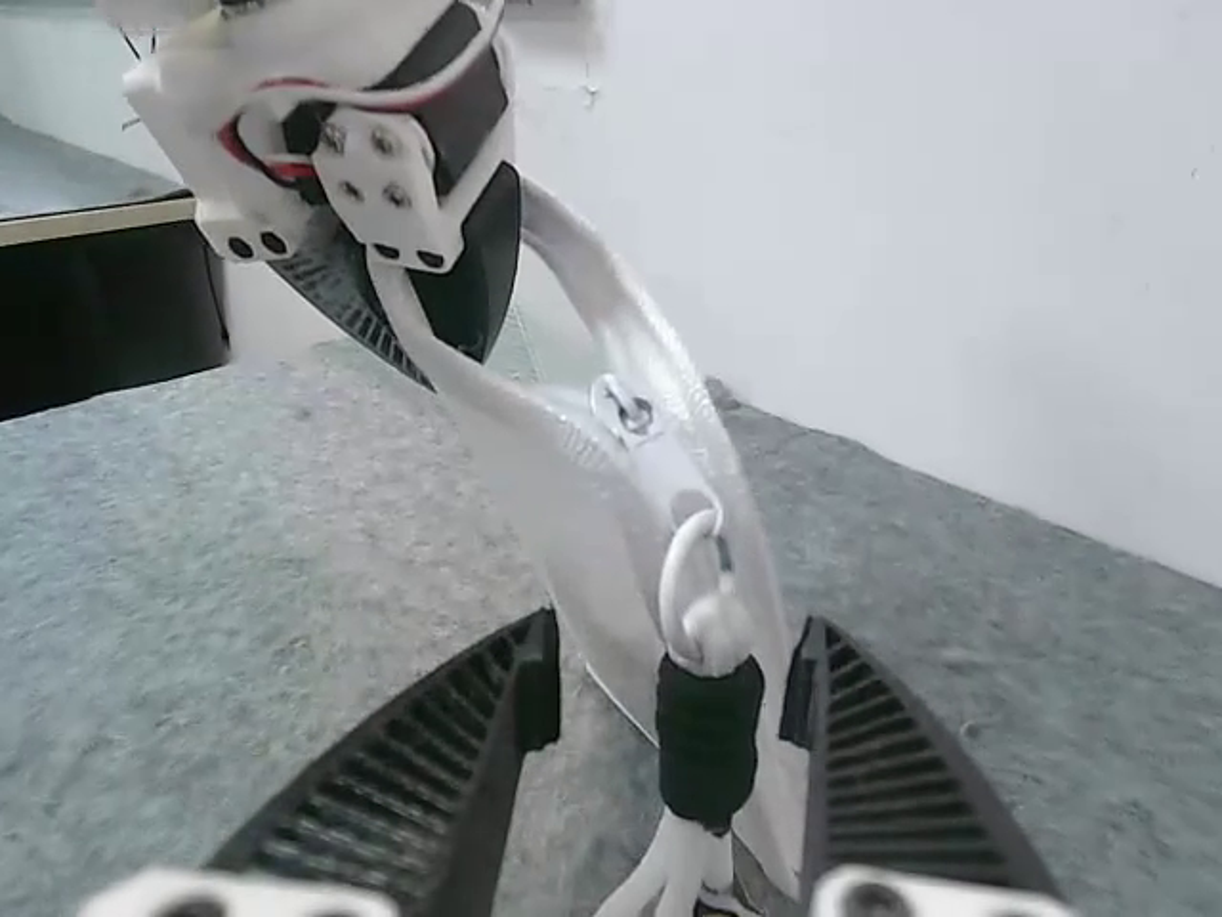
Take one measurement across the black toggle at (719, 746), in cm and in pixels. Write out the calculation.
True span ~ 1.7 cm
Opposite edges: (658, 745), (756, 747)
Span in the image = sqrt((756 - 658)**2 + (747 - 745)**2) = 98 px
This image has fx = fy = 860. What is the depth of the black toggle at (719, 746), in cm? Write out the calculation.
Depth = focal length * true span / span in the image = 860 * 1.7 / 98 = 14.9 cm
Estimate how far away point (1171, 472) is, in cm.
41.1
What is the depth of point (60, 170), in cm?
149.7
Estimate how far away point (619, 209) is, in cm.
63.3
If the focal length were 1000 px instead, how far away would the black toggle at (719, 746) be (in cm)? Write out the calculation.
Depth = focal length * true span / span in the image = 1000 * 1.7 / 98 = 17.3 cm
